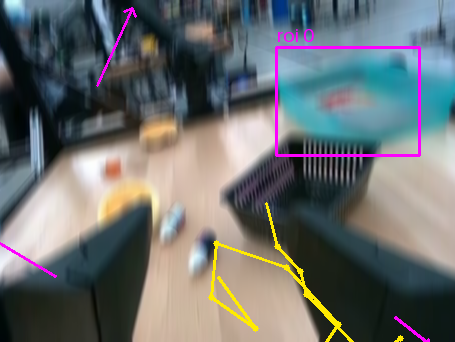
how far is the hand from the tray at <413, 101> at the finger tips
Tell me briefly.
My estimate: 44.4 cm.
